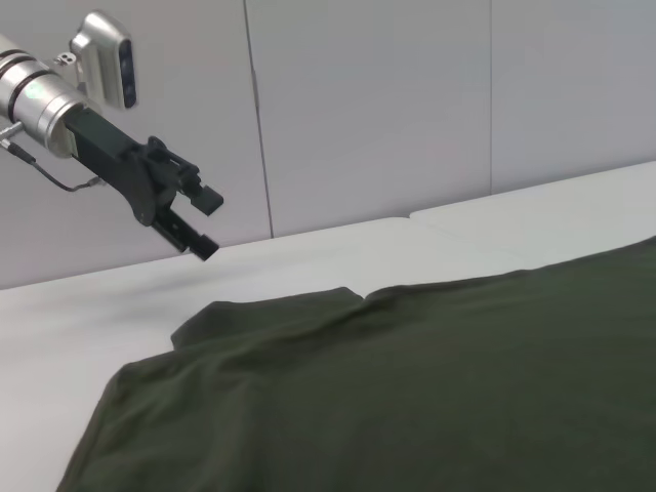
The grey wall panel near 369,114 vs the spot at 615,254, which is nearer the lens?
The spot at 615,254
please estimate depth for the spot at 584,342
No need to be exact.
486 mm
Let me know the depth of the spot at 170,93. No need to be exact.
775 mm
Which is the more distant of the spot at 219,223 and the spot at 415,428?
The spot at 219,223
how far away is the spot at 570,72 from the camera in this shot
No need to be exact.
1037 mm
What is the true 3D distance from the spot at 615,254 to the grey wall panel near 369,114? No need to be exact.
390 mm
Estimate, in the real 3D scene, the distance from the spot at 170,93 to the spot at 570,72. No need to be exact.
657 mm
Could you check if the spot at 428,69 is closer to the camera than 410 mm? Return a boolean.
False
